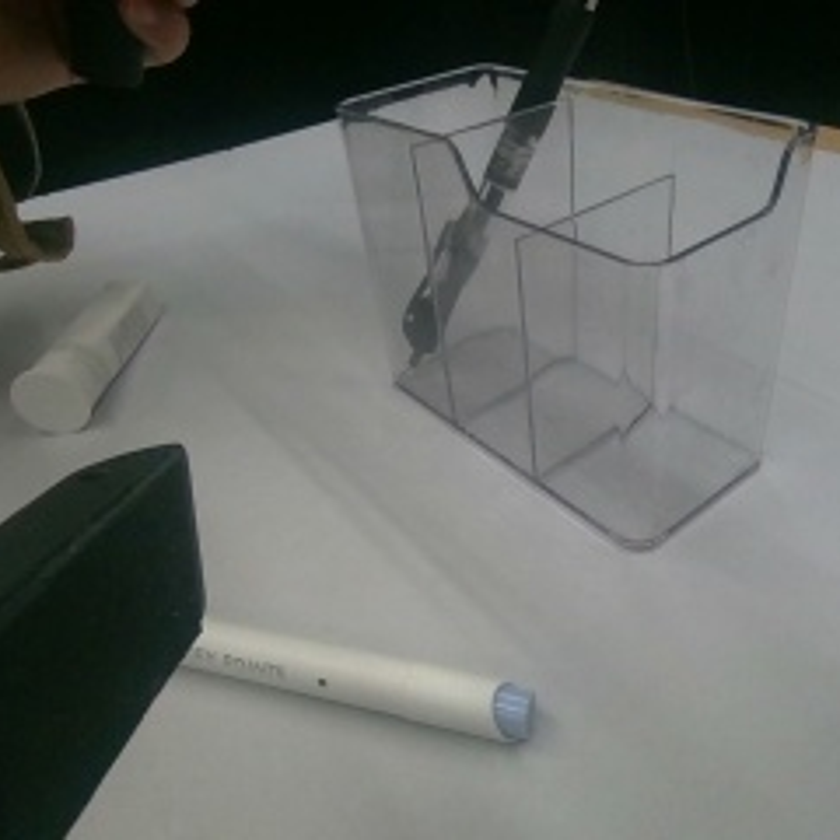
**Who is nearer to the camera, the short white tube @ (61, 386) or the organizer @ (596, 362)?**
The organizer.

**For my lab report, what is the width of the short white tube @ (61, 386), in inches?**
1 inch.

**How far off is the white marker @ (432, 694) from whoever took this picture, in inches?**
7 inches.

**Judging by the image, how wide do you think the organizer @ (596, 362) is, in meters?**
0.13 meters.

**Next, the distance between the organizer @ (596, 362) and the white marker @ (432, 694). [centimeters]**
9 centimeters.

